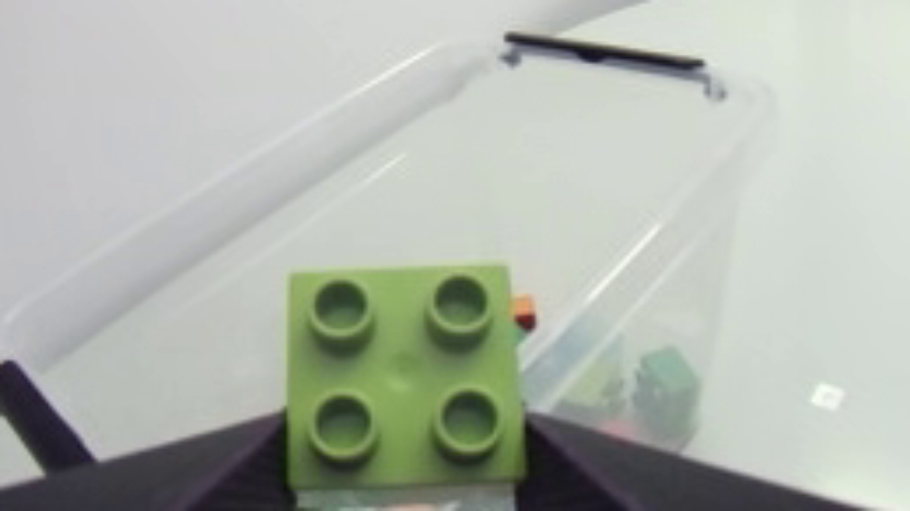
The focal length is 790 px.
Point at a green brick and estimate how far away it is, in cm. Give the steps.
Pixel: (407, 379)
Edge pixels: (286, 387), (520, 380)
Apparent size = sqrt((520 - 286)**2 + (387 - 380)**2) = 234 px
True size ~ 3.1 cm
Depth = focal length * true size / apparent size = 790 * 3.1 / 234 = 10.5 cm
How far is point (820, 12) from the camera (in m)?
0.771
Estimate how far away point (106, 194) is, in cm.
57.1
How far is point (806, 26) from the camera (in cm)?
74.6
